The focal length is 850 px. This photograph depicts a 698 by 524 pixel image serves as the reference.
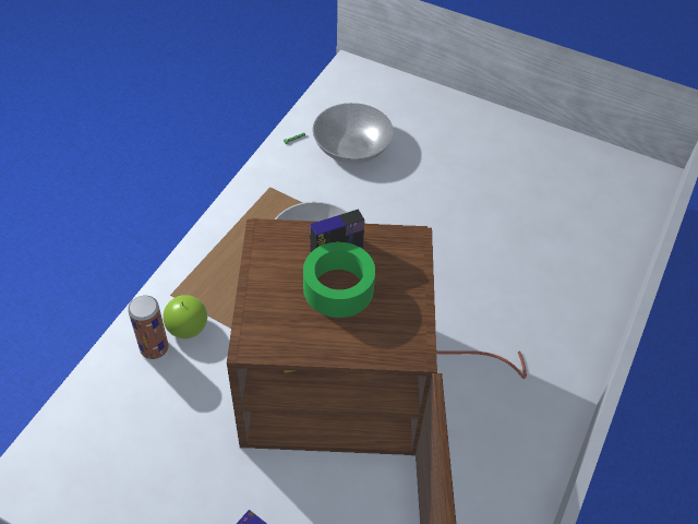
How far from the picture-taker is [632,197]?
1862 mm

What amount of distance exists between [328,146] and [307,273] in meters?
0.680

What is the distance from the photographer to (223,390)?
1.534 m

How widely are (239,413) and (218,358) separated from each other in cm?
22.7

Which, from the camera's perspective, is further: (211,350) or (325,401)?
(211,350)

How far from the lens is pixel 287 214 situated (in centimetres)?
172.3

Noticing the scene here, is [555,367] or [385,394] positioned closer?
[385,394]

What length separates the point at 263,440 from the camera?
145.9cm

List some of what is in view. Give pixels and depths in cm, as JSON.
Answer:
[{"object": "can", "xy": [148, 326], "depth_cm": 148.5}, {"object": "box", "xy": [338, 229], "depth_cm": 132.8}]

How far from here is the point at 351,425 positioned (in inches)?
58.37

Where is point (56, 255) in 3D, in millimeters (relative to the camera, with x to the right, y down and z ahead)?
(-929, -19, 2706)

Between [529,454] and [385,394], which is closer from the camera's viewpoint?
[385,394]

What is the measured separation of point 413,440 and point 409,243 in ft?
1.077

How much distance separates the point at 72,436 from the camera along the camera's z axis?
147.0cm

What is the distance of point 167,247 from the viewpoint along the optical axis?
2742 mm

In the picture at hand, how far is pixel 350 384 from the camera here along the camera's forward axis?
1382mm

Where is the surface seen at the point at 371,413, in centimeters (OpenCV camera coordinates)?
(3.5, 24.0, 135.4)

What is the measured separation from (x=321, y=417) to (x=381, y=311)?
281 millimetres
